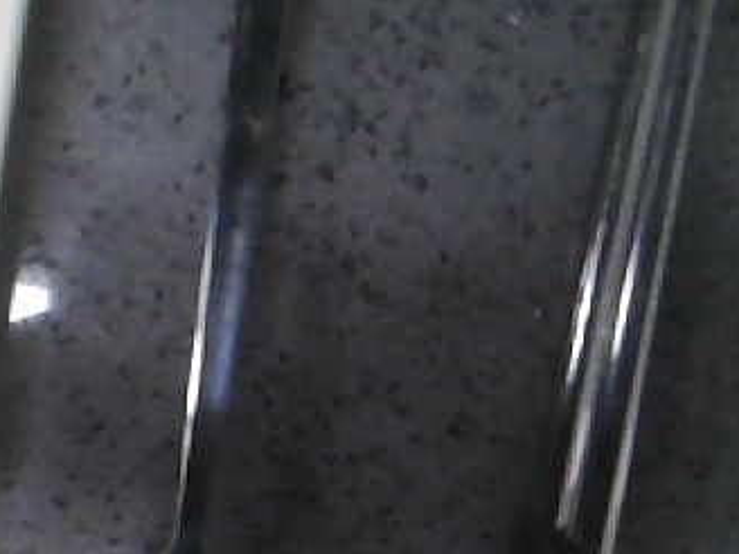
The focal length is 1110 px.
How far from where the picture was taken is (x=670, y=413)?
0.177m

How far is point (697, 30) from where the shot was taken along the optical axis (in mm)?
169

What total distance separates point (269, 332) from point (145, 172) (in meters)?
0.030

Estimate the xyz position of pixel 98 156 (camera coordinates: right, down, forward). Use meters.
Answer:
(-0.040, -0.018, 0.160)

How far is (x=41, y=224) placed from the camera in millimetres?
161

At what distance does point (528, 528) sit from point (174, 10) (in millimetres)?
96

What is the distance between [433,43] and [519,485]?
0.069m

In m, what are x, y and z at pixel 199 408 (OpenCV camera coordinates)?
(-0.026, 0.020, 0.167)

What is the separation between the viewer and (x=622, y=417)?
0.175 m

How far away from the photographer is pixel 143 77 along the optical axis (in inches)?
6.30

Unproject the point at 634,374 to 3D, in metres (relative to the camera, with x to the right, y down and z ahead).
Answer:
(0.041, 0.015, 0.175)

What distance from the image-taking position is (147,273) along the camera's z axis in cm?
16.4

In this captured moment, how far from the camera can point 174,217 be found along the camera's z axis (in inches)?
6.43

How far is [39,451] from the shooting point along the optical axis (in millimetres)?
165

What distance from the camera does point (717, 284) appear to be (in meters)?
0.175

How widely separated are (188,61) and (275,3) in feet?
0.049

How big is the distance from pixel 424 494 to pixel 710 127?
70 millimetres

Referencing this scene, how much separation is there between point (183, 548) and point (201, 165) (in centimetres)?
5.9
